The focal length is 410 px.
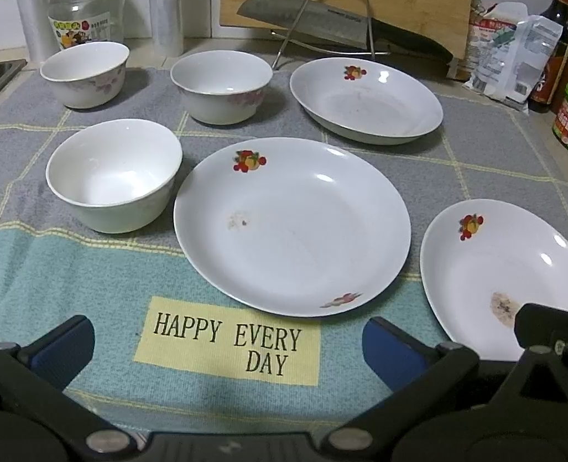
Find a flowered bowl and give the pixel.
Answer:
(84,71)

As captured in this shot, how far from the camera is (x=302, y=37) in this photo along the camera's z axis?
524mm

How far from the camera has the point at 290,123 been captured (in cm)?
44.1

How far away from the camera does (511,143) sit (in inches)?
18.58

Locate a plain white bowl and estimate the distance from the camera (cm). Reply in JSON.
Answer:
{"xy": [115, 175], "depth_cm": 34.1}

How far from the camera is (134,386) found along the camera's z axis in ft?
0.77

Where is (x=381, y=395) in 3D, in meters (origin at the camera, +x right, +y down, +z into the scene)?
(0.066, 0.107, 0.250)

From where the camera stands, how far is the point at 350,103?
47.5 cm

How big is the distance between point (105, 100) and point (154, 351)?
31.9 centimetres

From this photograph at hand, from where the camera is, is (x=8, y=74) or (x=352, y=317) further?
(x=8, y=74)

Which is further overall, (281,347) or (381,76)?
(381,76)

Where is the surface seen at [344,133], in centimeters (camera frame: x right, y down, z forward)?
(6.3, -9.8, 41.0)

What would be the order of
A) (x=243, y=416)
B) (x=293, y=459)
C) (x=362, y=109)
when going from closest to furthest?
(x=293, y=459), (x=243, y=416), (x=362, y=109)

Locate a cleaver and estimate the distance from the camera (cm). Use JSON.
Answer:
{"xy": [334, 22], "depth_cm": 49.3}

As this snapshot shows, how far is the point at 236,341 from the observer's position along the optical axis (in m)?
0.27

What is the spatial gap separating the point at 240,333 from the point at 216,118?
23.4cm

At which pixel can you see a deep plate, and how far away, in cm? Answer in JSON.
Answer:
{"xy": [366, 105], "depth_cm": 47.6}

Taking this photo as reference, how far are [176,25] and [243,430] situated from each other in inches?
20.40

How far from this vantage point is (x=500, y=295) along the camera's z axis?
0.30 m

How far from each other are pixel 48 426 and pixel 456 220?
333 millimetres

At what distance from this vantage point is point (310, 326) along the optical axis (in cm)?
28.0
